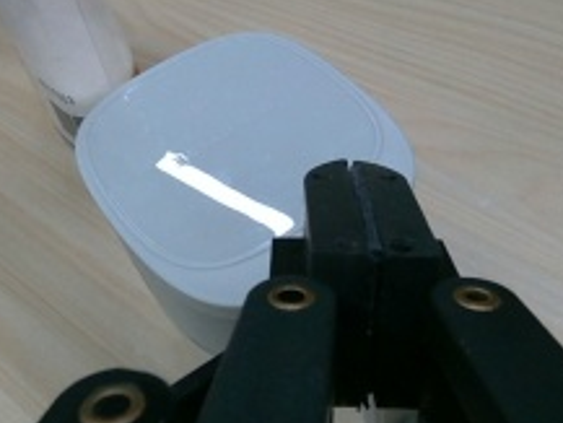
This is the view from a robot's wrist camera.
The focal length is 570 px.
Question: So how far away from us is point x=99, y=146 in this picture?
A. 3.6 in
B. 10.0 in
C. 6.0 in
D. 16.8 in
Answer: C.

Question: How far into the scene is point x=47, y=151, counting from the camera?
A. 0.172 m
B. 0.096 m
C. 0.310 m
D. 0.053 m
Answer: C.

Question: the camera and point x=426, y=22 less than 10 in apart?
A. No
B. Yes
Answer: A.

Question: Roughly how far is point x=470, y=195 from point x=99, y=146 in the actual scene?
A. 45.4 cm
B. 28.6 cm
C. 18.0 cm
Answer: C.

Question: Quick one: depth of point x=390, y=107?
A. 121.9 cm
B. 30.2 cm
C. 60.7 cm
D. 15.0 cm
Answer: B.

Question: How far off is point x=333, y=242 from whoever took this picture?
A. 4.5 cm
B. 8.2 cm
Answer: B.

